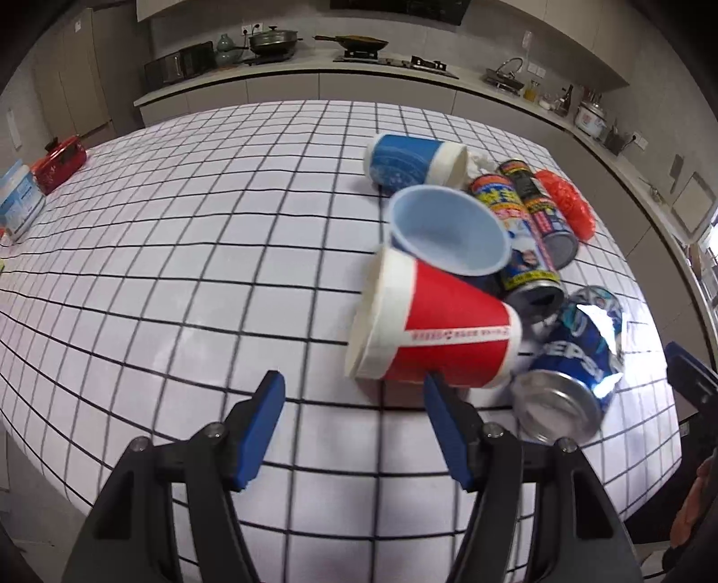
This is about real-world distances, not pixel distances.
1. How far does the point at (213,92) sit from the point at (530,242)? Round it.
195 cm
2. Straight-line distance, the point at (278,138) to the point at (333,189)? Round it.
16 cm
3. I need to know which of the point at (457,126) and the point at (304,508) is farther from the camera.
the point at (457,126)
